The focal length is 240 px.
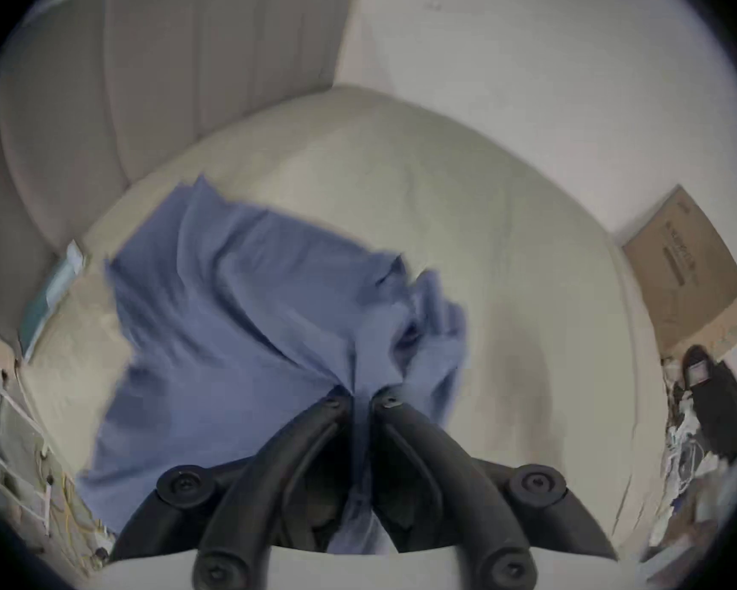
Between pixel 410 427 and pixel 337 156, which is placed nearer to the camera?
pixel 410 427

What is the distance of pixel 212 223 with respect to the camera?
0.211m

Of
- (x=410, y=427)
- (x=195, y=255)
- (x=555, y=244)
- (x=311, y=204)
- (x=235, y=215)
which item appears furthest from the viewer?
(x=555, y=244)

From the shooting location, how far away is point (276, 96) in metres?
0.446

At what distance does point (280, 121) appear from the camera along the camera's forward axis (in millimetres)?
396

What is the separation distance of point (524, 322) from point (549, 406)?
111 mm

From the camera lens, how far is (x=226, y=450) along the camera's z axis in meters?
0.131

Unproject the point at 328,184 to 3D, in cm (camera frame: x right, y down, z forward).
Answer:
(-5.4, -14.9, 30.4)

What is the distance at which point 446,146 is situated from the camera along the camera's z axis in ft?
1.637

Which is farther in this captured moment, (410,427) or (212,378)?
(212,378)

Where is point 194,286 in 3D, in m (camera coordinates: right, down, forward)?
(-0.148, -0.006, 0.173)

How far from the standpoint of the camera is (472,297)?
0.866ft

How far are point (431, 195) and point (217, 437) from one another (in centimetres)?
39.7

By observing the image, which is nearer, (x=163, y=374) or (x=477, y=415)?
(x=163, y=374)

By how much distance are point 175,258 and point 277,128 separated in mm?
344

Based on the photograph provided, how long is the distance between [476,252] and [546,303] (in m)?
0.137

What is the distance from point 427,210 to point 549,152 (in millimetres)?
797

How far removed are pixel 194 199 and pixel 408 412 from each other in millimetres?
291

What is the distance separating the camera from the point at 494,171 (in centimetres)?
50.2

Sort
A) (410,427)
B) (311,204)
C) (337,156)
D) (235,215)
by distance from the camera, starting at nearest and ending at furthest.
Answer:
(410,427) < (235,215) < (311,204) < (337,156)

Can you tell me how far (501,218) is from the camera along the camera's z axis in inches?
15.00

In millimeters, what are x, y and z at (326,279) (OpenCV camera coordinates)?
(-37, -13, 211)

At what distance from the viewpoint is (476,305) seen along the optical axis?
26.0cm
